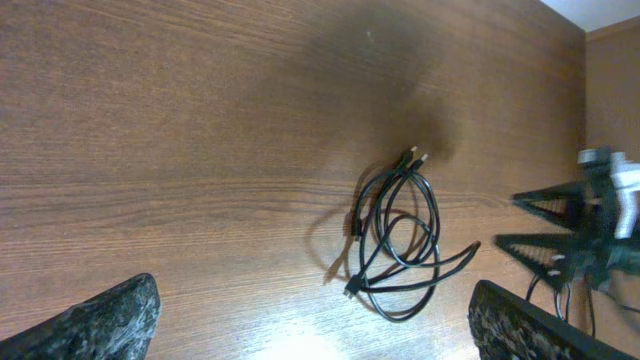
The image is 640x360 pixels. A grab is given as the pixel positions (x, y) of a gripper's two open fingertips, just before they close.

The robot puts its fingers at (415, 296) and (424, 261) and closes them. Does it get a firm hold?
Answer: Yes

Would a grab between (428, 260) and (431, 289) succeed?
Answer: Yes

